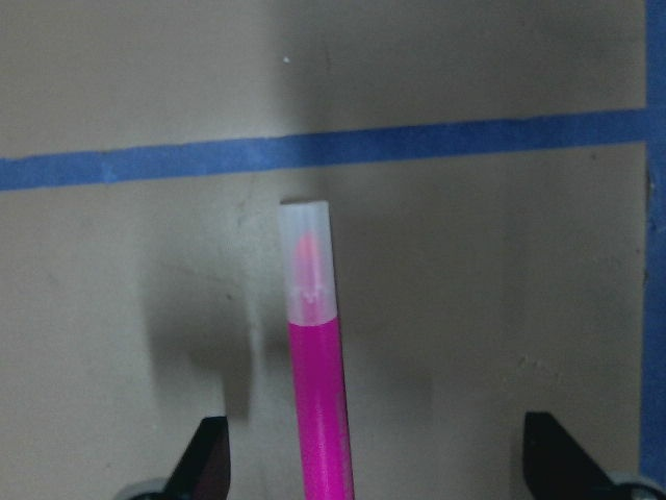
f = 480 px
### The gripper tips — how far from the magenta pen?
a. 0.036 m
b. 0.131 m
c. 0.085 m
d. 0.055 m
a. 0.036 m

